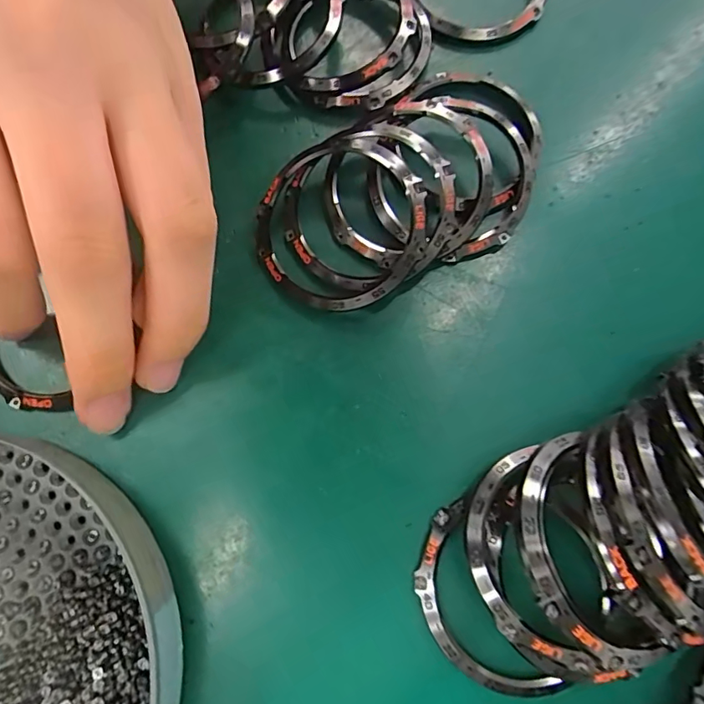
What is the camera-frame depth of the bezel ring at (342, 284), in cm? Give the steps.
Edge pixels: (340, 139), (340, 312)
Actual size across the view: about 4.8 cm
Size in the image = 312 - 139 = 173 px
Focal length: about 490 px
Distance from the camera = focal length * actual size / size in the image = 490 * 4.8 / 173 = 13.6 cm
